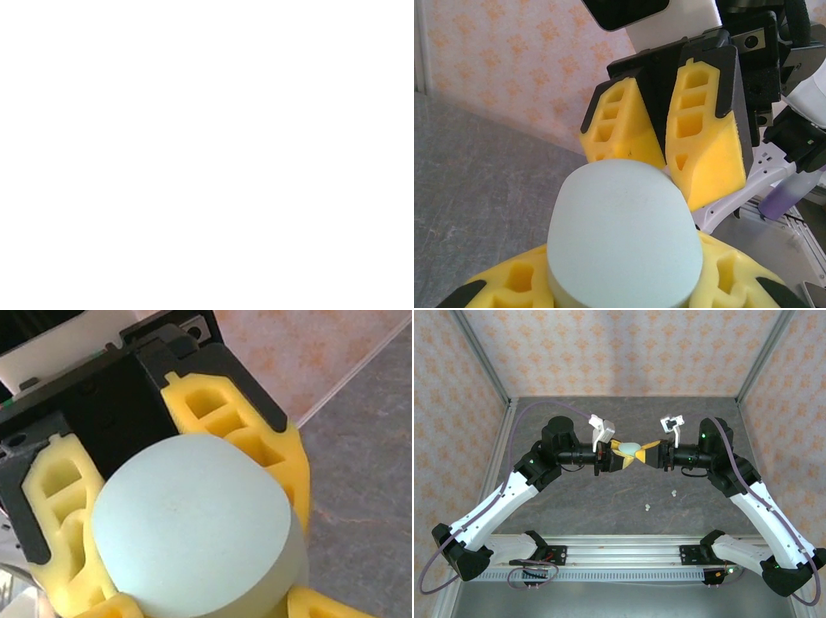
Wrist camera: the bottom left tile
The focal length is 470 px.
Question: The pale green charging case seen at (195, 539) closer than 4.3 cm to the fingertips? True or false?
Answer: True

